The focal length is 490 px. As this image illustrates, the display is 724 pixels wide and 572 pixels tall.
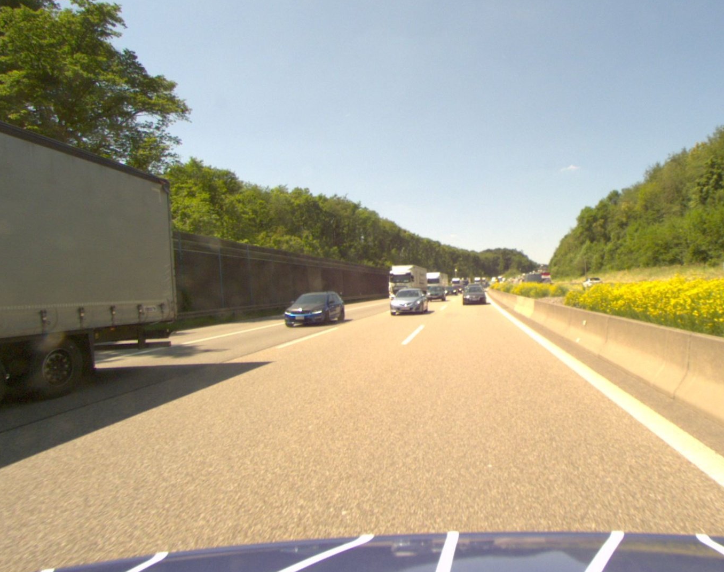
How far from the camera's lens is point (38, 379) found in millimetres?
8277

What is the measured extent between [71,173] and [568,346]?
10.5 meters

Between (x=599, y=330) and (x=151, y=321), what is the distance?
353 inches

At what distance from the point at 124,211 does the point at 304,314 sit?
11631 millimetres

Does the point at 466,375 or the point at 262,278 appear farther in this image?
the point at 262,278

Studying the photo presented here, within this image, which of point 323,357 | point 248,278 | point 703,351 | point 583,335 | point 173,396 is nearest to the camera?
point 703,351

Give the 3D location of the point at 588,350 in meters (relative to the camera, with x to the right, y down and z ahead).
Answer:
(4.88, 1.38, 9.64)

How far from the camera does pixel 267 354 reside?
44.0ft

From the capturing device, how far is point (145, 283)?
1050cm

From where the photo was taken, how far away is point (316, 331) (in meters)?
19.8

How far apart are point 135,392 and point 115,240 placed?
2.74 metres

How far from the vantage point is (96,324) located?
932 cm

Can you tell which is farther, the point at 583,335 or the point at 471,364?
the point at 583,335

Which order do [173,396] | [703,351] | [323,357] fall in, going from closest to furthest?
[703,351], [173,396], [323,357]

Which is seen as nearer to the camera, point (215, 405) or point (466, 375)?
point (215, 405)

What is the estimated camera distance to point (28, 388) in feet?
26.7

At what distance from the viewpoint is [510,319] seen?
67.7 feet

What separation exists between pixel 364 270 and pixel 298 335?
167ft

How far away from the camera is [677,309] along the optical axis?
6.37m

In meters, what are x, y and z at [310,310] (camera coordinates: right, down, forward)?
(-1.90, 1.06, 21.36)

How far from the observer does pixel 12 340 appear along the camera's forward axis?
7775 mm

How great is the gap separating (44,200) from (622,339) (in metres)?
9.47

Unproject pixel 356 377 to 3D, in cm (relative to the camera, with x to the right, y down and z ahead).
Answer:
(1, 172, 925)
